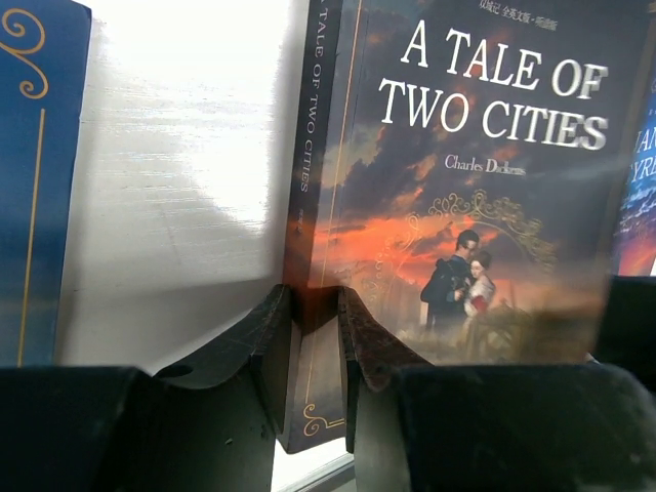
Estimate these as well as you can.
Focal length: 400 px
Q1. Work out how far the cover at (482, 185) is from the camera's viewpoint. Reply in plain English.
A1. Depth: 0.154 m.

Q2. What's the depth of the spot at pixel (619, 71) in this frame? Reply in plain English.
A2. About 0.163 m from the camera.

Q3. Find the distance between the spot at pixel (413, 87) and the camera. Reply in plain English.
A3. The spot at pixel (413, 87) sits about 0.128 m away.

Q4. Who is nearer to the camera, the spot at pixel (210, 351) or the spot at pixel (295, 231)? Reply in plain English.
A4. I'd say the spot at pixel (210, 351).

